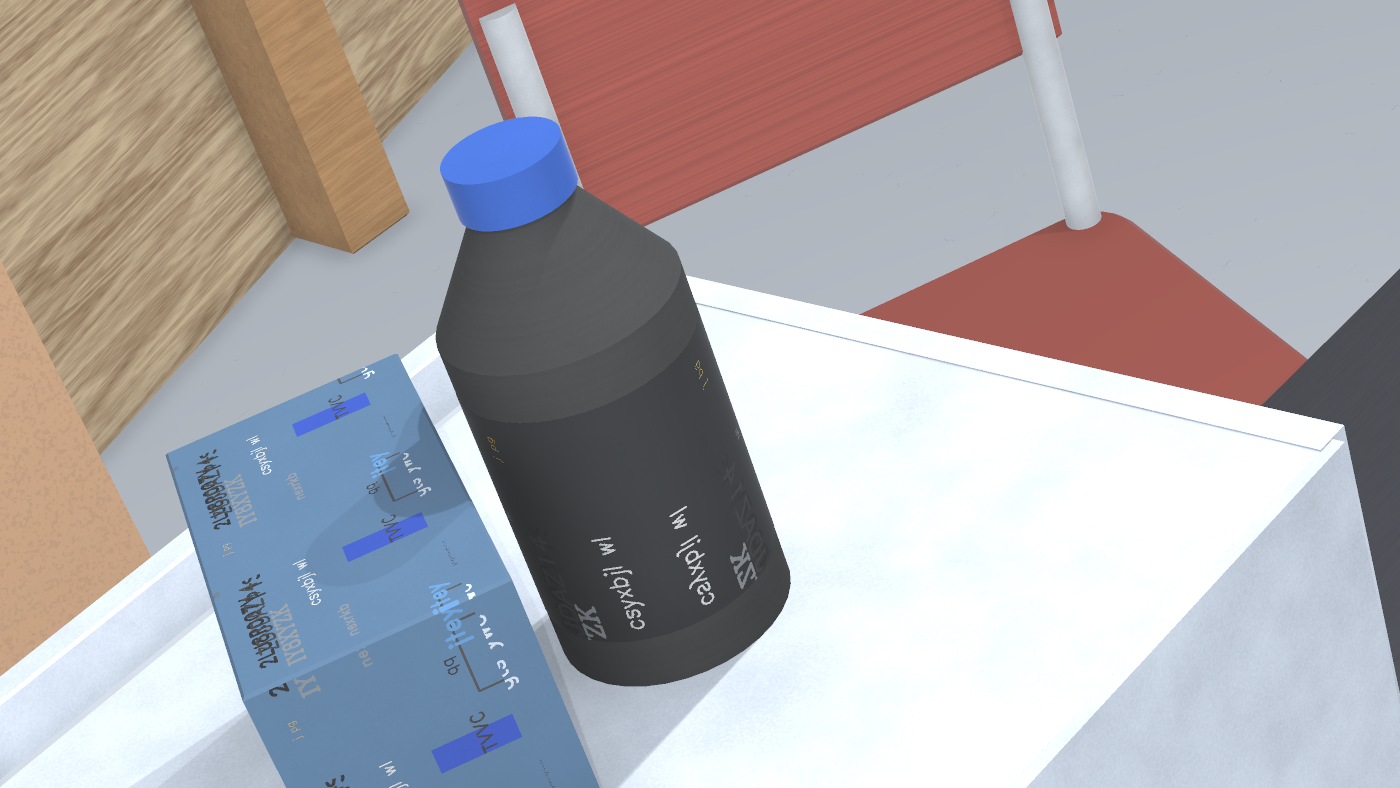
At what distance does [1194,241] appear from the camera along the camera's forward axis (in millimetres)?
2949

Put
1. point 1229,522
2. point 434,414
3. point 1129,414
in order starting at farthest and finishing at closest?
1. point 434,414
2. point 1129,414
3. point 1229,522

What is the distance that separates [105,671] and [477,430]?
21.4cm

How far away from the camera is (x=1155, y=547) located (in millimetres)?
676

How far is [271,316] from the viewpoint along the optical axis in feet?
11.293

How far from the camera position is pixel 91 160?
3262 mm

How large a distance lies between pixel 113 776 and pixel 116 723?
0.077ft

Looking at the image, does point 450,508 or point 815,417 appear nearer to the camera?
point 450,508

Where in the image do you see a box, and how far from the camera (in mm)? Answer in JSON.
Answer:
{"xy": [370, 599], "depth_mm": 614}

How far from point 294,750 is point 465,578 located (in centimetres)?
5.4

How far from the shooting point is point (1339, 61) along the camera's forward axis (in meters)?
3.176

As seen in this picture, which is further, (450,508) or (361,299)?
(361,299)

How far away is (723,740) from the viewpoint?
0.664 meters

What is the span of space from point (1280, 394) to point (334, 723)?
65.3 cm

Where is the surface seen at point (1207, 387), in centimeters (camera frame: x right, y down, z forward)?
(35.6, -0.5, 191.5)

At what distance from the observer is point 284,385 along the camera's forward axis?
328.4 centimetres

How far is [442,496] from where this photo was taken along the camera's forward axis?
0.640 metres

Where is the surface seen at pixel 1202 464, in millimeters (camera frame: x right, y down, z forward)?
(129, 18, 698)
